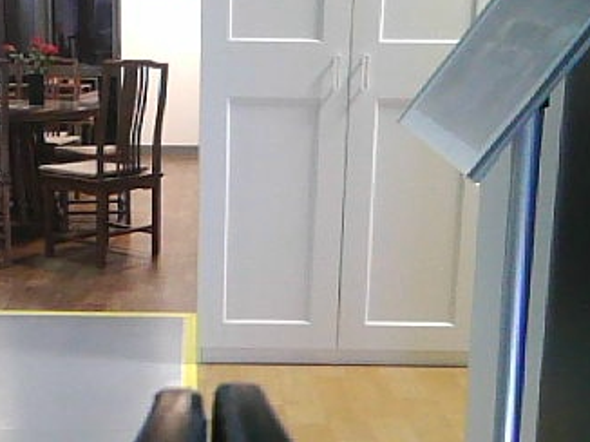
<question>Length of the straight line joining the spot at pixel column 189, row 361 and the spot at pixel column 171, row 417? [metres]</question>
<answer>Just about 2.843 metres.</answer>
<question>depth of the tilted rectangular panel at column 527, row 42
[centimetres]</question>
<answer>I'd say 73.1 centimetres.</answer>
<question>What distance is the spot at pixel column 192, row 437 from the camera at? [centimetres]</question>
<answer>Roughly 10.0 centimetres.</answer>
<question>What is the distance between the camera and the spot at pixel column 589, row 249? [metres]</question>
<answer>I'd say 1.101 metres.</answer>
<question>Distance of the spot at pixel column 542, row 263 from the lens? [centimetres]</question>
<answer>127.4 centimetres, roughly.</answer>
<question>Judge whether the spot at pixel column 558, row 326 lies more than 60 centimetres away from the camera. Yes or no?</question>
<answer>yes</answer>
